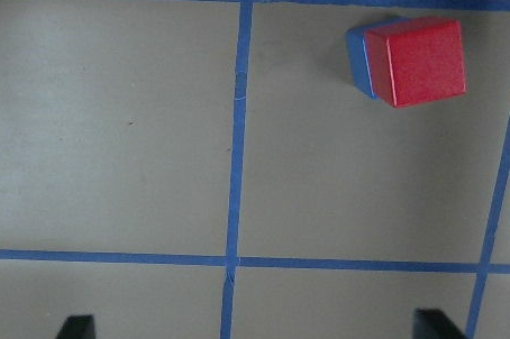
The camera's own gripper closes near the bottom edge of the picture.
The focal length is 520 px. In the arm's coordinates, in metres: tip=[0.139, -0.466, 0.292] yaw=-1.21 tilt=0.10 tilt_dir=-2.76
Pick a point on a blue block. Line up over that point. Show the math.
Blue block: pixel (356, 35)
Where the gripper would land: (225, 130)
Error right in the image ≈ 0.101 m
Error up in the image ≈ 0.078 m
Image right, in the arm's axes = (cos(yaw), sin(yaw)) = (cos(-1.21), sin(-1.21)) = (0.353, -0.936)
Image up, in the arm's axes = (-sin(yaw), cos(yaw)) = (0.936, 0.353)
Move = error right × image right + error up × image up = 0.101 × (0.353, -0.936) + 0.078 × (0.936, 0.353) = (0.109, -0.067) m
New position = tip + move = (0.139, -0.466) + (0.109, -0.067) = (0.248, -0.533) m
Distance to move = √(0.109² + (-0.067)²) = 0.128 m
Lined up before moving (within 0.02 m)? 0.128 ≥ 0.02, so no
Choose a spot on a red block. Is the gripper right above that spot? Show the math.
Red block: pixel (416, 57)
Where the gripper would land: (225, 130)
Error right in the image ≈ 0.125 m
Error up in the image ≈ 0.064 m
Image right, in the arm's axes = (cos(yaw), sin(yaw)) = (cos(-1.21), sin(-1.21)) = (0.353, -0.936)
Image up, in the arm's axes = (-sin(yaw), cos(yaw)) = (0.936, 0.353)
Move = error right × image right + error up × image up = 0.125 × (0.353, -0.936) + 0.064 × (0.936, 0.353) = (0.104, -0.094) m
New position = tip + move = (0.139, -0.466) + (0.104, -0.094) = (0.243, -0.560) m
Distance to move = √(0.104² + (-0.094)²) = 0.140 m
Lined up (within 0.02 m)? 0.140 ≥ 0.02, so no
